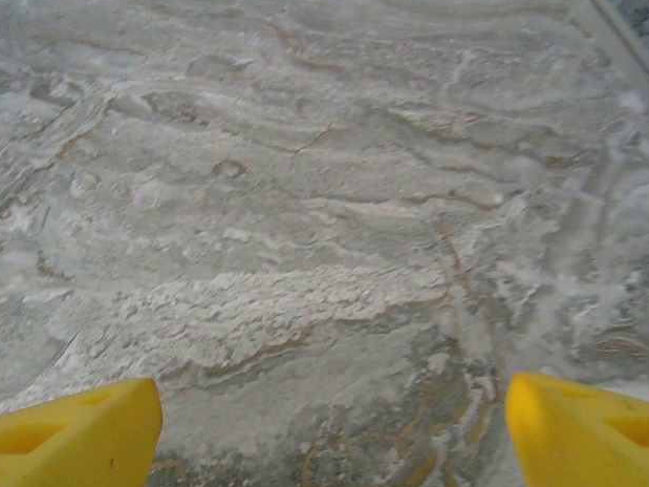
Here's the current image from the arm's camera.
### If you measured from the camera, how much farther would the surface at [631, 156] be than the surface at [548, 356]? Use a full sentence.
The depth gap between the surface at [548, 356] and the farther surface at [631, 156] is 60 mm.

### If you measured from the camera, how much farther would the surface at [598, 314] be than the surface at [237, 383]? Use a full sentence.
The depth gap between the surface at [237, 383] and the farther surface at [598, 314] is 22 mm.

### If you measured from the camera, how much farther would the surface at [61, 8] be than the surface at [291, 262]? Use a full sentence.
The depth gap between the surface at [291, 262] and the farther surface at [61, 8] is 83 mm.

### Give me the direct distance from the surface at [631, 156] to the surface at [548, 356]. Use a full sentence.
The direct distance between the surface at [631, 156] and the surface at [548, 356] works out to 131 mm.

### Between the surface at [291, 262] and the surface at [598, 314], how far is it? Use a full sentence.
The distance separating the surface at [598, 314] and the surface at [291, 262] is roughly 123 mm.

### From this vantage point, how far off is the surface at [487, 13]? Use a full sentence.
The surface at [487, 13] sits 277 mm from the camera.

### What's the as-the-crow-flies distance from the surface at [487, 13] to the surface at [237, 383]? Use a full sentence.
The distance from the surface at [487, 13] to the surface at [237, 383] is 286 mm.

